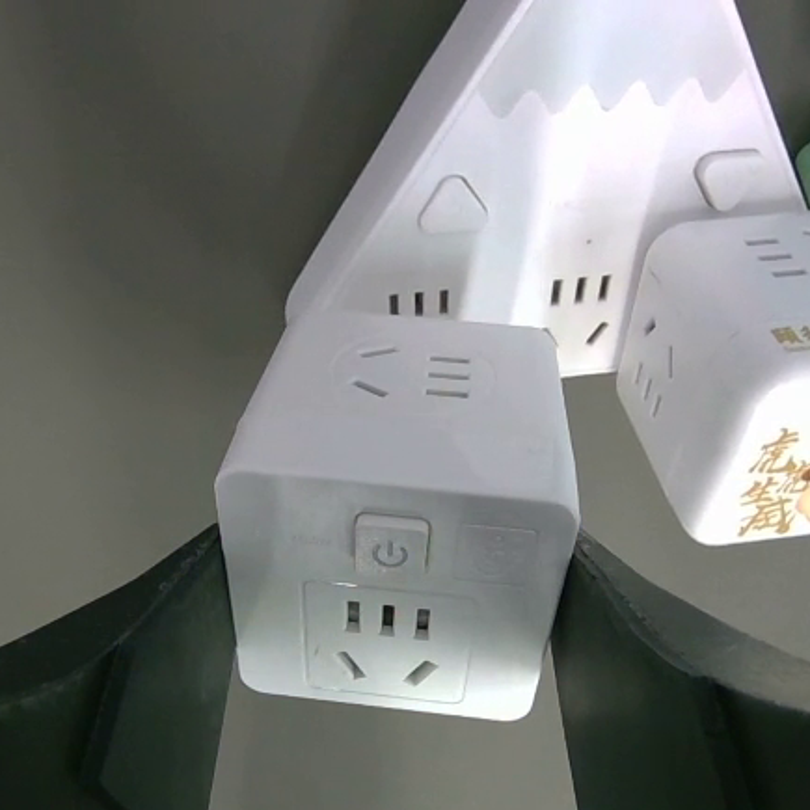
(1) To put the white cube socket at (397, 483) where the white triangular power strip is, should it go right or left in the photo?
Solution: right
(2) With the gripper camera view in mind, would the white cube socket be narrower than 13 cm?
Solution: yes
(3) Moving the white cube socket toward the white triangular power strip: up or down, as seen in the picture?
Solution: up
